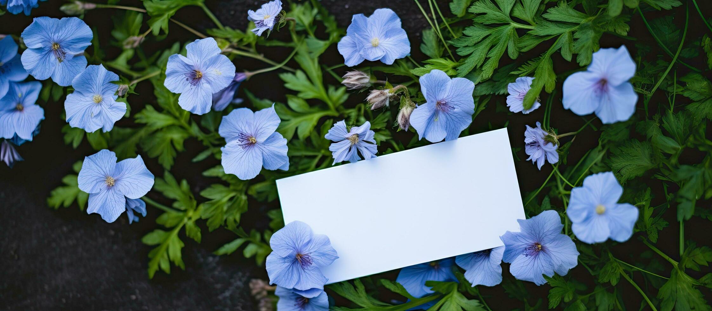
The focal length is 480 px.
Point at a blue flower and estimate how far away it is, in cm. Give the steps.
Position in the image: (603, 87)
Opposite edges: (576, 114), (631, 58)
Size in pixels = sqrt((631 - 576)^2 + (114 - 58)^2) = 78 px
Actual size: about 3.8 cm
Depth = focal length * actual size / size in pixels = 480 * 3.8 / 78 = 23.4 cm
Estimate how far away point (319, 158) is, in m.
0.311
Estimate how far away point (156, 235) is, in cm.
32.7
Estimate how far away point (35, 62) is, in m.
0.295
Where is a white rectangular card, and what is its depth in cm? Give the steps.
Position in the image: (409, 203)
Opposite edges: (285, 223), (518, 186)
Size in pixels = sqrt((518 - 285)^2 + (223 - 186)^2) = 236 px
Actual size: about 14.4 cm
Depth = focal length * actual size / size in pixels = 480 * 14.4 / 236 = 29.3 cm
